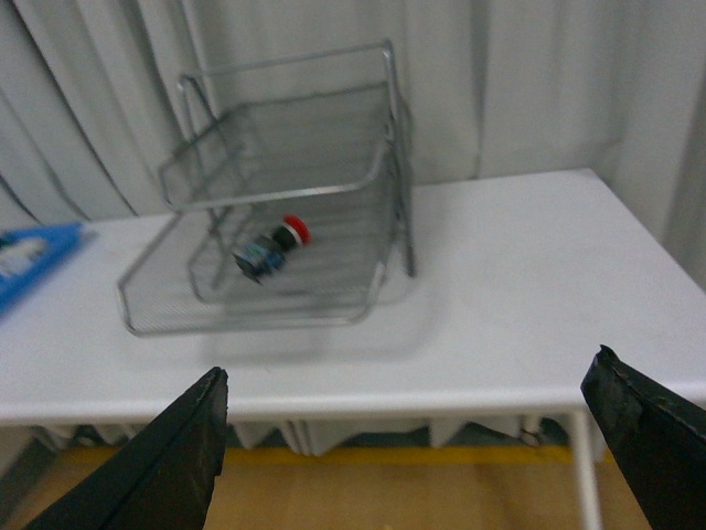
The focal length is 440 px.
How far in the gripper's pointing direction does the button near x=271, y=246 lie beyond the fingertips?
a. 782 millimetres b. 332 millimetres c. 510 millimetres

b. 332 millimetres

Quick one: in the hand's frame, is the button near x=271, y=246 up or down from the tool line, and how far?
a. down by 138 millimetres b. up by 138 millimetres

a. down by 138 millimetres

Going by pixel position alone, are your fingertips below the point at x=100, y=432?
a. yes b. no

b. no

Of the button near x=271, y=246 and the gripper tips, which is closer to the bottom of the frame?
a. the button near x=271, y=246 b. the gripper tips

b. the gripper tips

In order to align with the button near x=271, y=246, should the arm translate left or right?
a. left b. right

a. left

